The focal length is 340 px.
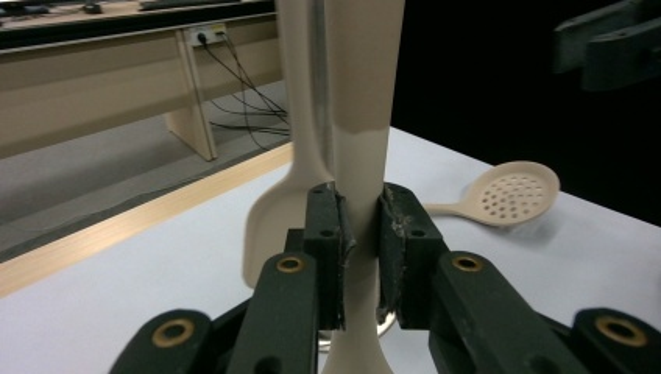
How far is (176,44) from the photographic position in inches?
55.23

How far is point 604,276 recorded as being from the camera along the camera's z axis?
0.34 m

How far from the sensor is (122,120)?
1400 millimetres

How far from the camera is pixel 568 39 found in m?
0.17

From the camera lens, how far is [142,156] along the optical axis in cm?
180.6

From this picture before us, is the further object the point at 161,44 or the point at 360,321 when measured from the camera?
the point at 161,44

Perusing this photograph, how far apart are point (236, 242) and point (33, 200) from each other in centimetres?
164.5

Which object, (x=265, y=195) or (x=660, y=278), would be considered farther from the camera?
(x=660, y=278)

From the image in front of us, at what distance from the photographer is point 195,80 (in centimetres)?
150.5

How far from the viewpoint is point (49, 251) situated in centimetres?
41.7

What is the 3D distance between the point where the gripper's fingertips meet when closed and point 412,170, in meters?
0.42

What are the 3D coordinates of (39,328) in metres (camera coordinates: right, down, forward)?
(-0.264, 0.130, 0.307)

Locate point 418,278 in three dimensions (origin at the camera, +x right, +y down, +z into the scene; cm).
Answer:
(1.9, 2.0, 7.3)

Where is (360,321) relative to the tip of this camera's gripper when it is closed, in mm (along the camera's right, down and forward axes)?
(1, 41, 6)

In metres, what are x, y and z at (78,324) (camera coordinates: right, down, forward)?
(-0.231, 0.129, 0.310)

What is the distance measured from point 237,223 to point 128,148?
1792mm

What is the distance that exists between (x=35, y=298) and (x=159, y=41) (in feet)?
4.25

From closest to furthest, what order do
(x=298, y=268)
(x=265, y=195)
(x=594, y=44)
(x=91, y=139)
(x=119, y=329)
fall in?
(x=298, y=268)
(x=594, y=44)
(x=265, y=195)
(x=119, y=329)
(x=91, y=139)

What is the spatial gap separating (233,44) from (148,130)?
0.92m

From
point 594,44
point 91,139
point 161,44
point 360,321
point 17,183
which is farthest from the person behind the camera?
point 91,139

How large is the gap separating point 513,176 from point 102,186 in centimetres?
174.4

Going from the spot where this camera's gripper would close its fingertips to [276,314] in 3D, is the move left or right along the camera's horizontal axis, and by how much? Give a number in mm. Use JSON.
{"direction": "left", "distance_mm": 19}

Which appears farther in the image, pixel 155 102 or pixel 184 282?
pixel 155 102

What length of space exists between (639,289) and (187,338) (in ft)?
1.43

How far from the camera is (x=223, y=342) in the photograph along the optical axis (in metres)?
0.06

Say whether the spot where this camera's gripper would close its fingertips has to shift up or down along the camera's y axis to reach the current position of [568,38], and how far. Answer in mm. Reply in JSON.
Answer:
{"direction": "up", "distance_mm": 81}

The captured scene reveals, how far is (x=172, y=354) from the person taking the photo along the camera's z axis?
0.05 meters
